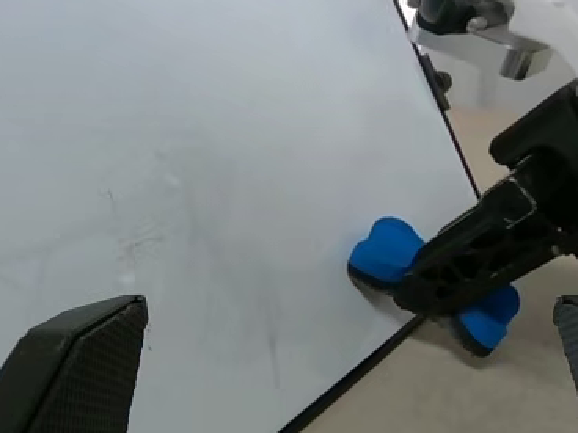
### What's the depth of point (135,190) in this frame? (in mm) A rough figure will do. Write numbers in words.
two hundred two millimetres

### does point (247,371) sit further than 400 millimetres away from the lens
nope

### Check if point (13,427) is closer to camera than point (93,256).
yep

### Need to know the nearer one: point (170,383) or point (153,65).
point (170,383)

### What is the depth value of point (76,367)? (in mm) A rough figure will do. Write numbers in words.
seventy-one millimetres

